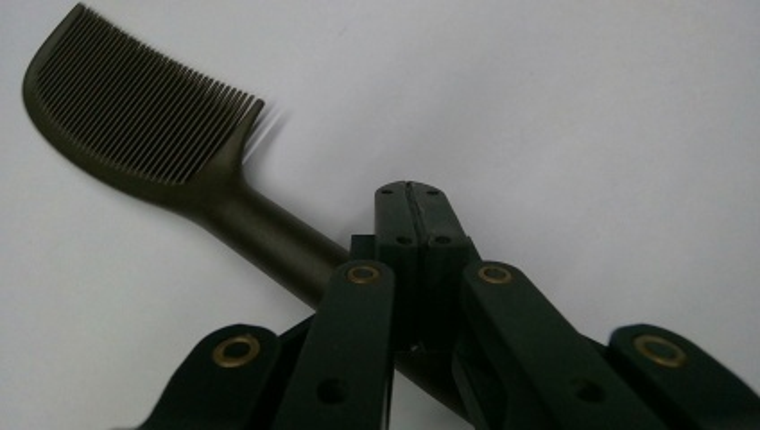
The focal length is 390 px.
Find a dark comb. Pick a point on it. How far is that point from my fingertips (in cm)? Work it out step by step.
Where the fingertips would meet: pixel (415, 237), depth ≈ 11.2 cm
Dark comb: pixel (149, 122), depth ≈ 14.0 cm
Ahead = object depth − fingertip depth = 14.0 − 11.2 = 2.8 cm
Right of the fingertips ≈ -9.4 cm
Down from the fingertips ≈ -4.0 cm
Total distance = √(ahead² + right² + down²) = √(2.8² + (-9.4)² + (-4.0)²) = 10.6 cm
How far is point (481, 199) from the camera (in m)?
0.115
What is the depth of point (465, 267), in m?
0.077
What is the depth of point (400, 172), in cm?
12.1
